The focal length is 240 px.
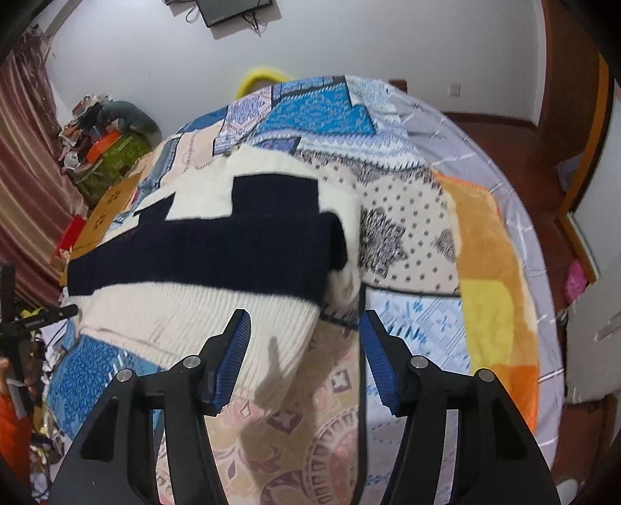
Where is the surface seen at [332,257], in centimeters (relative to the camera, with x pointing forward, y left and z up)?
(17.2, -2.1, 0.0)

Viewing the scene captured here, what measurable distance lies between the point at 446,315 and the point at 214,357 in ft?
0.79

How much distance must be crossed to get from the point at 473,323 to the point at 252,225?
253 millimetres

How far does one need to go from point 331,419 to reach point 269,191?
23.9 centimetres

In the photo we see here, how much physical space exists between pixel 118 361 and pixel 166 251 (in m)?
0.12

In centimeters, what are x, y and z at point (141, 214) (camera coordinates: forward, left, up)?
(34.4, 27.9, 7.5)

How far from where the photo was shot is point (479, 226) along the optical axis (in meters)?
0.27

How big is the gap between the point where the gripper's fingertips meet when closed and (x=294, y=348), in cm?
2.7

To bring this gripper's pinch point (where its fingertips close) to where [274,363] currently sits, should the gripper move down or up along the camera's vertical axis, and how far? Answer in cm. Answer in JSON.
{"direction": "down", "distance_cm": 2.9}

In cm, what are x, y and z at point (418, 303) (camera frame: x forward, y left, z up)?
(23.6, -12.5, -5.0)

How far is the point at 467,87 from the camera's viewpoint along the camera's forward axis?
3.404 ft

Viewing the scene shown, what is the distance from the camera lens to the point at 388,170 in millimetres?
346

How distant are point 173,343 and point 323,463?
5.44 inches

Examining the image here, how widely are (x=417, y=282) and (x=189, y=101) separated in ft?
5.71

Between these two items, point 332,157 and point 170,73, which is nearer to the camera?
point 332,157

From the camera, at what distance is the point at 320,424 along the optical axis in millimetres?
133

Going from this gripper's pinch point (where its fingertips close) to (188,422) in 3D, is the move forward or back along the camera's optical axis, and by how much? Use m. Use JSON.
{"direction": "back", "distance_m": 0.078}

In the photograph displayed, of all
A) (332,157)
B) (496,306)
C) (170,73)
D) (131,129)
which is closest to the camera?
(496,306)

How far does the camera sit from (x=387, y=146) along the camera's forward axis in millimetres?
382

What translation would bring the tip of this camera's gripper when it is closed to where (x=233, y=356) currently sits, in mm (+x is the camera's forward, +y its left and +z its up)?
(-41, 29, -3)

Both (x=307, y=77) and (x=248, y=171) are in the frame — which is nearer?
(x=248, y=171)

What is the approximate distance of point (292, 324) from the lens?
15.3 cm

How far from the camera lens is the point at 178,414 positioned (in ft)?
0.17

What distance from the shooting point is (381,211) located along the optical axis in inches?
11.97

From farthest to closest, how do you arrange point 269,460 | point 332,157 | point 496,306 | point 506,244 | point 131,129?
point 131,129
point 332,157
point 506,244
point 496,306
point 269,460

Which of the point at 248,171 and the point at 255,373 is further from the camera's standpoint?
the point at 248,171

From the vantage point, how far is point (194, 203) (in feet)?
0.91
